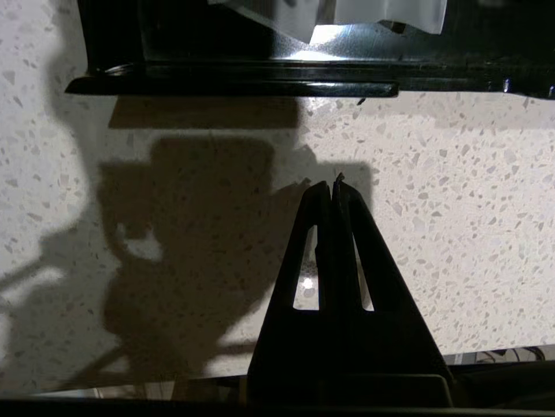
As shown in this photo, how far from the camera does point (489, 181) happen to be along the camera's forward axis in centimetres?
17.7

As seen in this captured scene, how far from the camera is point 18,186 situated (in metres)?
0.16

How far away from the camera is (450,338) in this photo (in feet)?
0.67

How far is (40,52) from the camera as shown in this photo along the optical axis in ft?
0.47

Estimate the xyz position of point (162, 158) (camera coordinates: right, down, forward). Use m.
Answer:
(-0.048, -0.021, 0.160)

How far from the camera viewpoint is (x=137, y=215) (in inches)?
6.60

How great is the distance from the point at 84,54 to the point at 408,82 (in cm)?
12.0

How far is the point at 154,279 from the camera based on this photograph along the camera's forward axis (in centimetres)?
18.0

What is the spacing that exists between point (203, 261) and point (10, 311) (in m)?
0.09

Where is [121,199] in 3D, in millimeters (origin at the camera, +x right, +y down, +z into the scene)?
(-67, -4, 165)

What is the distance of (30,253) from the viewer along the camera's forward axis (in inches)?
6.68

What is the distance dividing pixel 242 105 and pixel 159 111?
3.3 centimetres

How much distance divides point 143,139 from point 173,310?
0.275 feet

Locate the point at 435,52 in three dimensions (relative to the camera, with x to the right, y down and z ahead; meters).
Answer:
(0.062, -0.061, 0.143)

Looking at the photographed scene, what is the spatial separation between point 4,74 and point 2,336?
0.393 feet

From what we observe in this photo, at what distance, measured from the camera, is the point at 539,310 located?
201 millimetres

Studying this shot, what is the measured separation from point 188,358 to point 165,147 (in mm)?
111

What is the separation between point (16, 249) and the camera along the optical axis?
0.17m

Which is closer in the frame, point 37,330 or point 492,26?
point 492,26
